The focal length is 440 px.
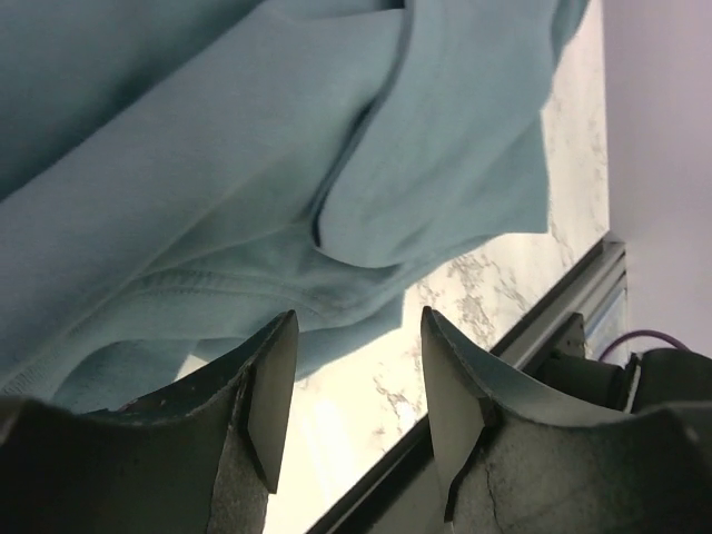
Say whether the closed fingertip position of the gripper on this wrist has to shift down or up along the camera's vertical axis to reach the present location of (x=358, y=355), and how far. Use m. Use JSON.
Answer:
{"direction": "down", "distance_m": 0.030}

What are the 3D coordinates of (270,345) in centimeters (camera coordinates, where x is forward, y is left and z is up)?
(11.0, 2.3, -1.9)

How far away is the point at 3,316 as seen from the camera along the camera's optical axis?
0.304ft

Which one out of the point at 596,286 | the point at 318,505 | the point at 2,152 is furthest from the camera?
the point at 596,286

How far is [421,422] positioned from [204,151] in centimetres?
24.0

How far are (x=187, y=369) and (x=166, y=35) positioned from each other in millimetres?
118

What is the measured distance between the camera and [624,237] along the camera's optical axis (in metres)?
0.620

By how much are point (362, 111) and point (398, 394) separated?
0.606 ft

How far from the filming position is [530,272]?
399 mm

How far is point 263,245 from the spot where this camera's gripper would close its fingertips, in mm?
48

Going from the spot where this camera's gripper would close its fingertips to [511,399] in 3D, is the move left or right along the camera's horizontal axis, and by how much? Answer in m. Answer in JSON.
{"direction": "right", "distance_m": 0.028}

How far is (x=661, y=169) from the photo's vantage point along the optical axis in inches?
22.02

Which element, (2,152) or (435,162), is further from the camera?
(435,162)

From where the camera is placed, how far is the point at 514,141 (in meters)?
0.213

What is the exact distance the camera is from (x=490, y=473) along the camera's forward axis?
7.0cm

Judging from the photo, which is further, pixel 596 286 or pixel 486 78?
pixel 596 286

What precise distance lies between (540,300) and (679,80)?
339 millimetres

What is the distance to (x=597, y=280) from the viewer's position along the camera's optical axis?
0.544 metres

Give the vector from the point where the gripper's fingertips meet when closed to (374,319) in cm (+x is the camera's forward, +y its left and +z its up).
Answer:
(6.1, -0.7, -0.6)

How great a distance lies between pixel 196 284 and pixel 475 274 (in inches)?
8.94

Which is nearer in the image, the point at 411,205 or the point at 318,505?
the point at 411,205

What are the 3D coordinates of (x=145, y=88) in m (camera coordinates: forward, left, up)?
(0.123, 0.062, 0.052)

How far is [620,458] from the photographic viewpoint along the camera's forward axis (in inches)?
1.60

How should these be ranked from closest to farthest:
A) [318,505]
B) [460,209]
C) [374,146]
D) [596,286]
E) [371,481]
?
[374,146] → [460,209] → [318,505] → [371,481] → [596,286]

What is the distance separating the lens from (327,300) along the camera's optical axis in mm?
193

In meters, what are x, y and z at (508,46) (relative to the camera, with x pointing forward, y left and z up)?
(0.188, -0.064, 0.097)

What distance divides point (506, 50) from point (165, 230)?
0.526ft
